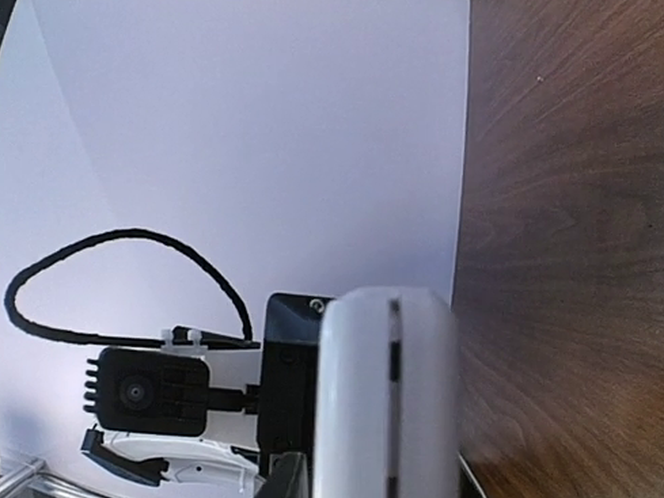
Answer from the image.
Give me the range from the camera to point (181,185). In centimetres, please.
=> ~72.5 centimetres
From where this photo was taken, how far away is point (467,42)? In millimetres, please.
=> ~653 millimetres
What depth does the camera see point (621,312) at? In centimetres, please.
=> ~23.2 centimetres
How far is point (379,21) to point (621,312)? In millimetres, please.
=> ~652 millimetres
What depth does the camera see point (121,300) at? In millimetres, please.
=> ~735 millimetres
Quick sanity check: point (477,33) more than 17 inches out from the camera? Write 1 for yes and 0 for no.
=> 1
